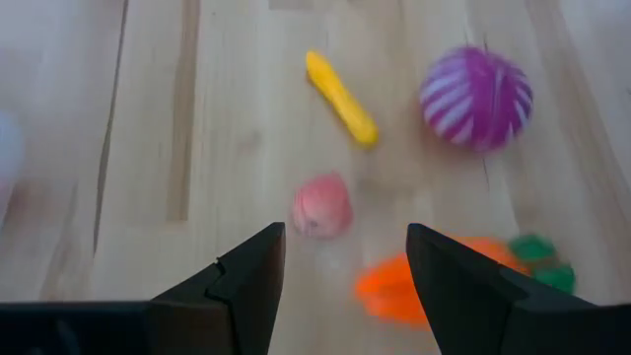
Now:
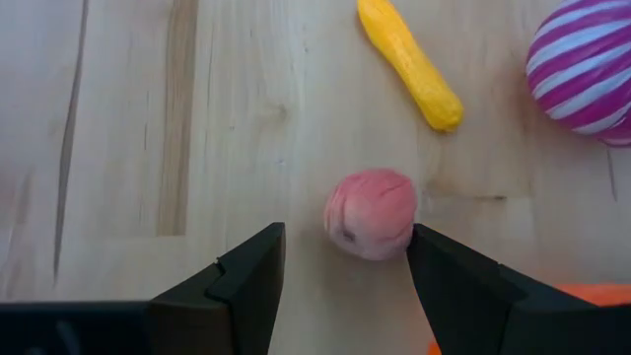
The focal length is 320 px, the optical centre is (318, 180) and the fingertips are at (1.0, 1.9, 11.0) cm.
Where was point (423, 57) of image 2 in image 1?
[349, 96]
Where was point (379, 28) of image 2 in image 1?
[319, 76]
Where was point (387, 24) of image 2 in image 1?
[324, 74]
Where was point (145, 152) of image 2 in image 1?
[160, 161]
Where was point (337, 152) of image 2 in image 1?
[294, 162]
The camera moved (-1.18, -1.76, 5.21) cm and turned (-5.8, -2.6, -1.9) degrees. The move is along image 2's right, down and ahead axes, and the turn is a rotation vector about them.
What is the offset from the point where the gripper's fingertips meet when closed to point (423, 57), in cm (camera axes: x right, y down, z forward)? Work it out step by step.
Match in image 1: (349, 96)
Lens distortion: small
With the camera's turn undone = (349, 96) rotated by (5.8, 2.6, 1.9) degrees = (368, 61)
Shift in x = 368 − 423 = -55 px
Pixels from centre = 368 − 318 = 50 px
Depth = (focal length × move right − pixels from centre × move ahead) ÷ shift = (320 × (-1.18) − 50 × 5.21) ÷ (-55) = (-377.6 − 260.5) ÷ (-55) = -638.1 ÷ (-55) = 11.6 cm
Right of the camera = (x − centre x) × depth ÷ focal length = (423 − 318) × 11.6 ÷ 320 = 3.8 cm
Down from the camera = (y − centre y) × depth ÷ focal length = (57 − 180) × 11.6 ÷ 320 = -4.5 cm
Offset = (right, down, depth) − fingertips = (3.8, -4.5, 11.6) − (1.0, 1.9, 11.0) = (2.8, -6.4, 0.6) cm
Between the fingers? no
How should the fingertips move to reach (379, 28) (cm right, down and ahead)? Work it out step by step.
Match in image 1: (319, 76)
Lens distortion: small
With the camera's turn undone = (319, 76) rotated by (5.8, 2.6, 1.9) degrees = (338, 39)
Shift in x = 338 − 379 = -41 px
Pixels from centre = 338 − 318 = 20 px
Depth = (focal length × move right − pixels from centre × move ahead) ÷ shift = (320 × (-1.18) − 20 × 5.21) ÷ (-41) = (-377.6 − 104.2) ÷ (-41) = -481.8 ÷ (-41) = 11.8 cm
Right of the camera = (x − centre x) × depth ÷ focal length = (379 − 318) × 11.8 ÷ 320 = 2.2 cm
Down from the camera = (y − centre y) × depth ÷ focal length = (28 − 180) × 11.8 ÷ 320 = -5.6 cm
Offset = (right, down, depth) − fingertips = (2.2, -5.6, 11.8) − (1.0, 1.9, 11.0) = (1.2, -7.5, 0.8) cm
Between the fingers? no
